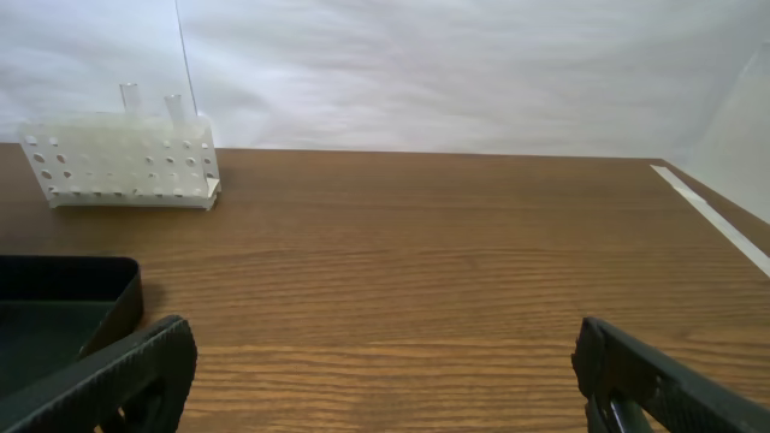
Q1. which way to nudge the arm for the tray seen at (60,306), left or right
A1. left

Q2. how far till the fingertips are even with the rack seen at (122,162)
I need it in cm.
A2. about 29.6 centimetres

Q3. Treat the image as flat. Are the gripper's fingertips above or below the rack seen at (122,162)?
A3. below

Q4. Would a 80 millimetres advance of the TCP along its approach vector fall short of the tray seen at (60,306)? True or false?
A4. true

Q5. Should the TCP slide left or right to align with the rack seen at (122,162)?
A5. left

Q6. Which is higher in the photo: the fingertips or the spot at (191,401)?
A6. the fingertips

